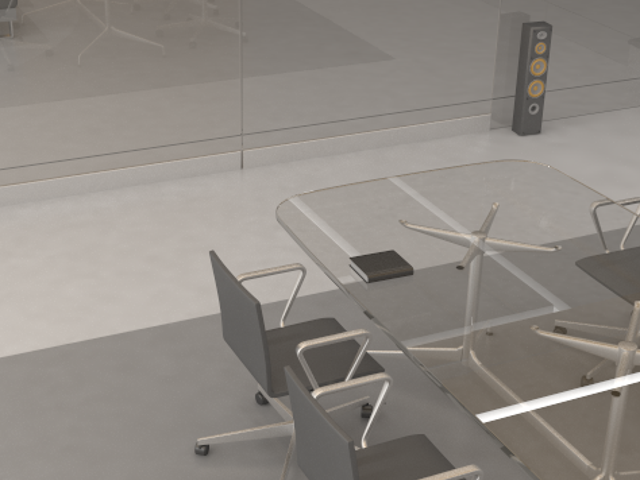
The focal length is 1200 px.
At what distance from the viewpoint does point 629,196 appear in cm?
680

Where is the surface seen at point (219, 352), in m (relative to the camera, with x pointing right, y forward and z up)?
(-0.43, 5.15, -0.49)

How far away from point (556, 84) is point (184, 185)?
8.58ft

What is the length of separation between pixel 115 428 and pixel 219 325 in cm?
88

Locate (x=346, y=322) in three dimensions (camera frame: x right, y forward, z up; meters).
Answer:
(0.12, 5.41, -0.38)

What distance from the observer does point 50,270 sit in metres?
5.82

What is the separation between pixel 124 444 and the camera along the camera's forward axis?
4535mm

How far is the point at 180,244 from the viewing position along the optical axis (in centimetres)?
611

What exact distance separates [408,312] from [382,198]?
3.11 feet

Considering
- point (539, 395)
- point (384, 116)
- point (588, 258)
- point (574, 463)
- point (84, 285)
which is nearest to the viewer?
point (574, 463)

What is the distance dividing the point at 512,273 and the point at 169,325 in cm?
173

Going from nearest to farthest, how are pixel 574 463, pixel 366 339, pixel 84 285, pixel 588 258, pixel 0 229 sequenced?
1. pixel 574 463
2. pixel 366 339
3. pixel 588 258
4. pixel 84 285
5. pixel 0 229

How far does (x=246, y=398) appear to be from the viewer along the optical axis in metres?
4.84

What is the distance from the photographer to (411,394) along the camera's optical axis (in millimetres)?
4890

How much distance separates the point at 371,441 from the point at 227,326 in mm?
752

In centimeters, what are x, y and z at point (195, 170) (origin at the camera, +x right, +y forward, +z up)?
(-72, 690, 40)

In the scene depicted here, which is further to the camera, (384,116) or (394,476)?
(384,116)

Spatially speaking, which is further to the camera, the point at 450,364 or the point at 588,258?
the point at 588,258

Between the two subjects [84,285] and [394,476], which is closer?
[394,476]

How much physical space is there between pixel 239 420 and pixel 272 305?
0.94 m

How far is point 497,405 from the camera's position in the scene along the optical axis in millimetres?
3541

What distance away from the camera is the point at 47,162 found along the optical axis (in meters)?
6.50

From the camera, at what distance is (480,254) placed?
445 cm
